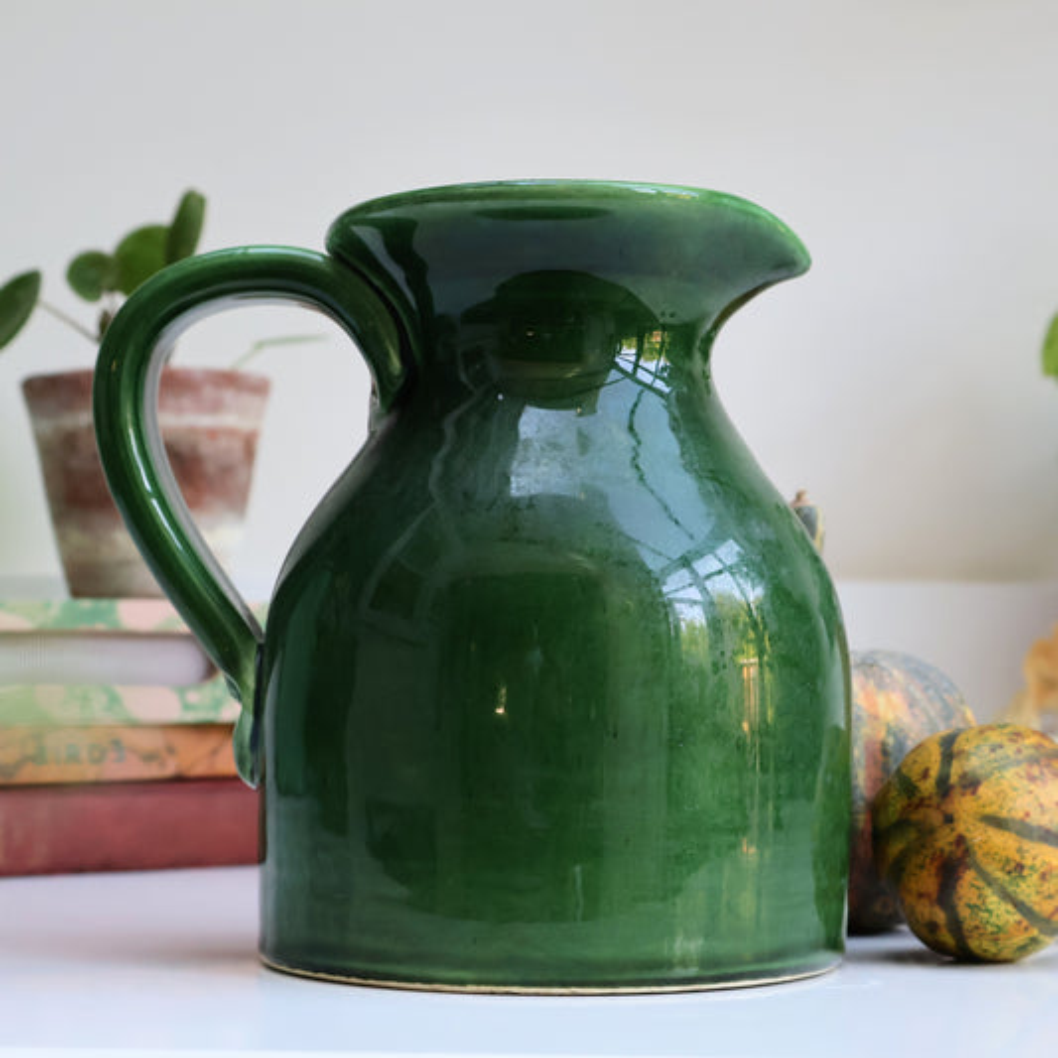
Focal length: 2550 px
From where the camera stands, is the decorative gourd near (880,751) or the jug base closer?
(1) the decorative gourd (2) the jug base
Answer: (2)
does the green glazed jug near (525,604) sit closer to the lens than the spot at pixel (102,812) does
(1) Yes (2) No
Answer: (1)
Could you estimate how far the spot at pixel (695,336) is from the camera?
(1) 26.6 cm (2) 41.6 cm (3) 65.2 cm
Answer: (3)
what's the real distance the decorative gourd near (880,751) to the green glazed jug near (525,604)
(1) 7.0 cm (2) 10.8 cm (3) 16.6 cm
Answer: (3)
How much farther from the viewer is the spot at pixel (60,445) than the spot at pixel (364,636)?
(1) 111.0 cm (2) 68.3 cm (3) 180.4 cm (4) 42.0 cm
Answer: (4)
